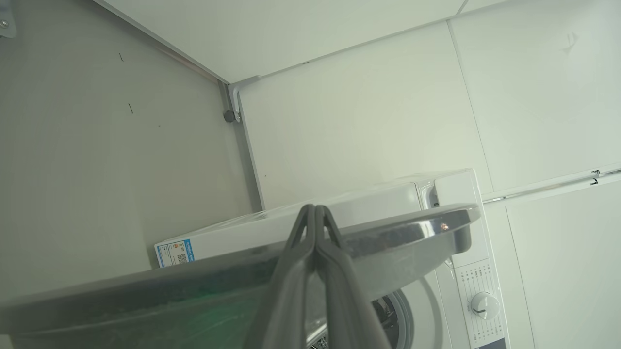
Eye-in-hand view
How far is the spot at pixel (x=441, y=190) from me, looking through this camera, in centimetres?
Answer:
42.3
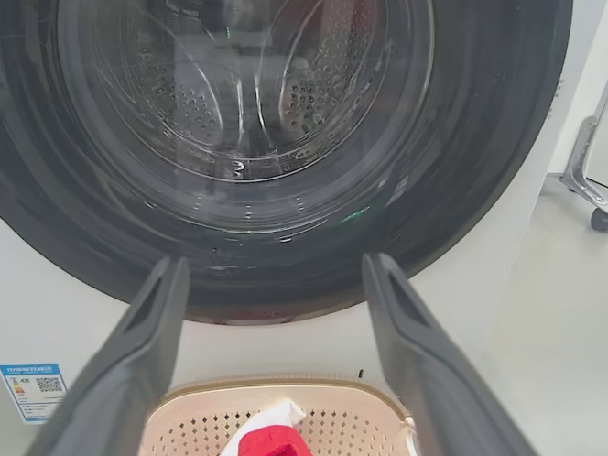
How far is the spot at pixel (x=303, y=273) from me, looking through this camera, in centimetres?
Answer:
43.3
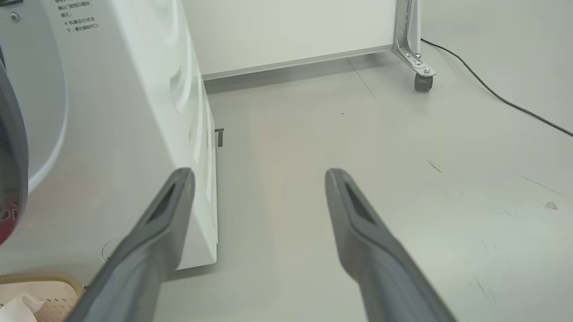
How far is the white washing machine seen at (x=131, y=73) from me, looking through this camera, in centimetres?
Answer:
32.2
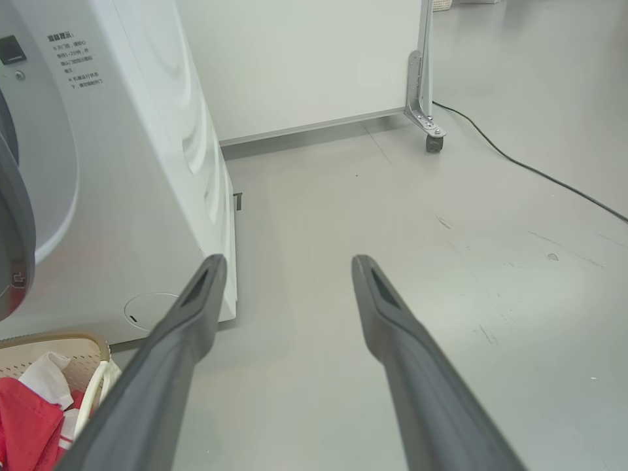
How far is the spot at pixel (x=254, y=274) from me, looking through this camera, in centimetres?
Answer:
65.8
